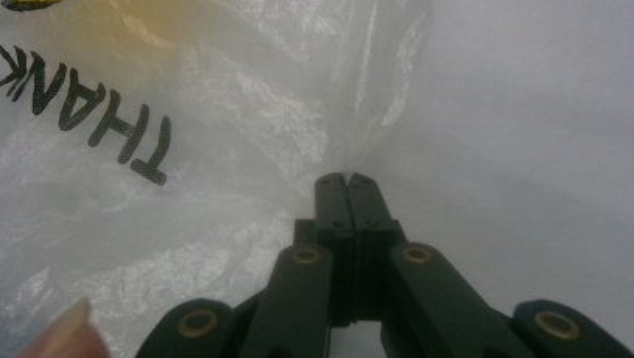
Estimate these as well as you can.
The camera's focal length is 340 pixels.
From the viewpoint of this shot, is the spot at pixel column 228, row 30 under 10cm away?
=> No
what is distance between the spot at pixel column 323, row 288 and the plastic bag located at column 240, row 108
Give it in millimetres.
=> Around 119mm.
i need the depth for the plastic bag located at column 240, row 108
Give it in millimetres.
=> The depth is 161mm.
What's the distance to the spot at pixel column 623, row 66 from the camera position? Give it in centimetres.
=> Around 15cm.
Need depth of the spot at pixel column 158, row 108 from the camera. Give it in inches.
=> Around 7in.
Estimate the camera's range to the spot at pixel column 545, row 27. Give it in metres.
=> I'd estimate 0.16m.
